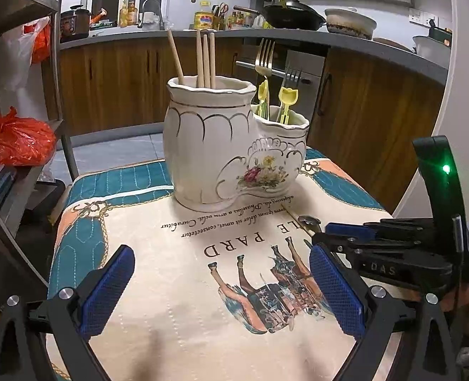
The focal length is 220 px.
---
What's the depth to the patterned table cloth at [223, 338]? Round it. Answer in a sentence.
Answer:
Judging by eye, the patterned table cloth at [223, 338] is 5 in from the camera.
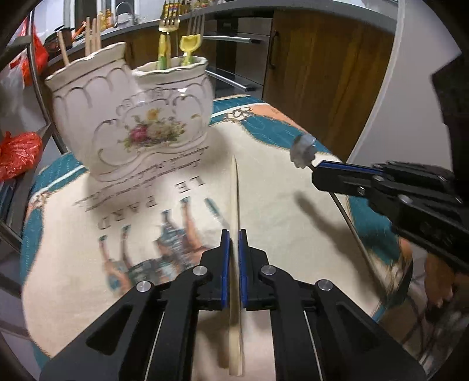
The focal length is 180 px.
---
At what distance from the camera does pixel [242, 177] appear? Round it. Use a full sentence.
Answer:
The distance from the camera to pixel [242, 177] comes out to 7 in.
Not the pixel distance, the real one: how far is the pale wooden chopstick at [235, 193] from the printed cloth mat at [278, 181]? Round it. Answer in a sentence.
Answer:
distance from the pale wooden chopstick at [235, 193] to the printed cloth mat at [278, 181] is roughly 2 in
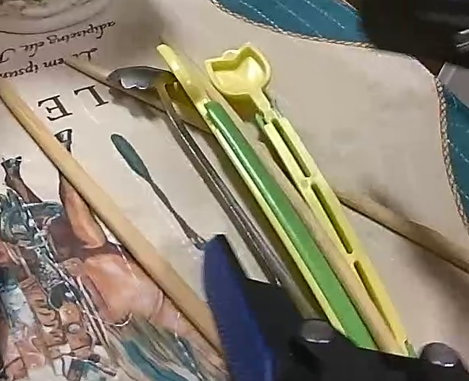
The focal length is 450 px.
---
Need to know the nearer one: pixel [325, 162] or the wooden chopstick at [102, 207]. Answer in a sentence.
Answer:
Of pixel [325, 162] and the wooden chopstick at [102, 207], the camera is closer to the wooden chopstick at [102, 207].
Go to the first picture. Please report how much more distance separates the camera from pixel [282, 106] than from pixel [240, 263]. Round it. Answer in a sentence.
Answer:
From the viewpoint, pixel [282, 106] is farther than pixel [240, 263] by approximately 3 in.
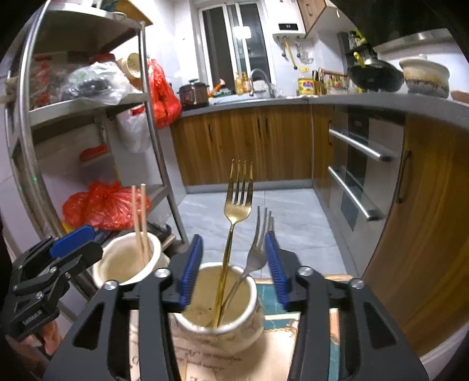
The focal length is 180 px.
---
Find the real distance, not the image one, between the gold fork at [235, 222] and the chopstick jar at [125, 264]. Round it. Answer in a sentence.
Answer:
The gold fork at [235, 222] and the chopstick jar at [125, 264] are 5 in apart.
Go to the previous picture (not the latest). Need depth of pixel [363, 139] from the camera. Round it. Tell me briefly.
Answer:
The distance between the lens and pixel [363, 139] is 7 in.
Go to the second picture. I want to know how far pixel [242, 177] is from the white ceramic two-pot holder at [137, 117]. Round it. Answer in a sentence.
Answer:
The real-world distance between pixel [242, 177] and the white ceramic two-pot holder at [137, 117] is approximately 5 in.
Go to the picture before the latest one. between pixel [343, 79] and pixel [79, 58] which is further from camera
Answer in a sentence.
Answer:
Given pixel [343, 79] and pixel [79, 58], the farther one from the lens is pixel [343, 79].
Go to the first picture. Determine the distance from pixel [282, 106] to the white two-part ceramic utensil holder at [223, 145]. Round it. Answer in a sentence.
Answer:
Going straight from pixel [282, 106] to the white two-part ceramic utensil holder at [223, 145] covers 5 in.
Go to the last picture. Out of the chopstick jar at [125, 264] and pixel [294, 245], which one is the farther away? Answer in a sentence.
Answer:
Of the chopstick jar at [125, 264] and pixel [294, 245], the camera is farther from pixel [294, 245].
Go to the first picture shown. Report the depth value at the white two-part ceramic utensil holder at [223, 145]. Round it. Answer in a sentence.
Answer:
In camera coordinates, the white two-part ceramic utensil holder at [223, 145] has a depth of 7 in.
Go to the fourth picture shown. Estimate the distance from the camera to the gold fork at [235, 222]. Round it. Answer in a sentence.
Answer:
Looking through the camera, the gold fork at [235, 222] is about 7 in away.
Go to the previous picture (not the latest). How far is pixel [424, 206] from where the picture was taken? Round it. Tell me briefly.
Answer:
The z-distance from the camera to pixel [424, 206] is 7 in.
